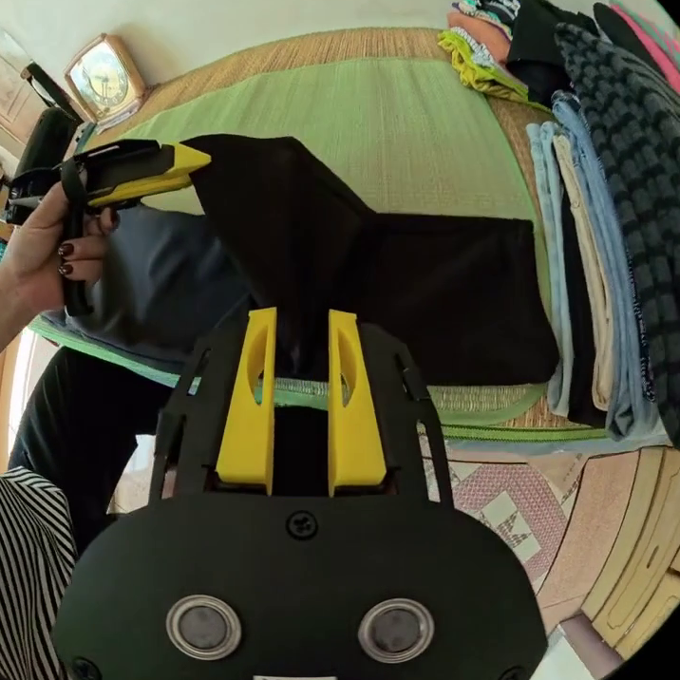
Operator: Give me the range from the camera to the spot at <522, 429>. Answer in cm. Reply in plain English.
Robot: 23.7 centimetres from the camera.
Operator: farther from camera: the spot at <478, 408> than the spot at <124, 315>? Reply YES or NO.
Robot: NO.
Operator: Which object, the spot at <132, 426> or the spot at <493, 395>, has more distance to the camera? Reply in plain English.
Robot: The more distant is the spot at <132, 426>.
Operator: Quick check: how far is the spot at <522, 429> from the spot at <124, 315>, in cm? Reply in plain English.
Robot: 52.7 centimetres
